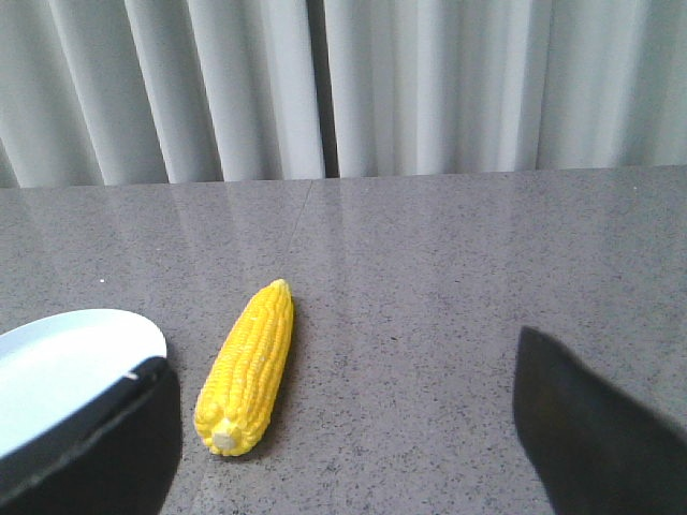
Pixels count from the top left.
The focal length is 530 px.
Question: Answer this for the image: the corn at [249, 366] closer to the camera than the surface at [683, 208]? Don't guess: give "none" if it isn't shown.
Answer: yes

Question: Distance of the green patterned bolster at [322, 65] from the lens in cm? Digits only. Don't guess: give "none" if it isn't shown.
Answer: none

